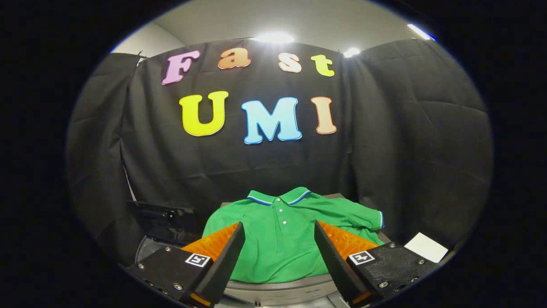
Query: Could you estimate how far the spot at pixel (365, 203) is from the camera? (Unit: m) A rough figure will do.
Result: 0.83 metres
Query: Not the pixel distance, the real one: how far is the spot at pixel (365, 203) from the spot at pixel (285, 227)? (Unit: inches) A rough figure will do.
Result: 34 inches
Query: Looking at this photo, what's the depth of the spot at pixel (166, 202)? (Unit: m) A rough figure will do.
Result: 0.75 metres
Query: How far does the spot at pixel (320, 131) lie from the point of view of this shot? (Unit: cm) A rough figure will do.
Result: 94 centimetres
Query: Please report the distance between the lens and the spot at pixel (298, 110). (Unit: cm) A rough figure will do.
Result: 92 centimetres
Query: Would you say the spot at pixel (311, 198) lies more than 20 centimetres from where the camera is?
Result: Yes
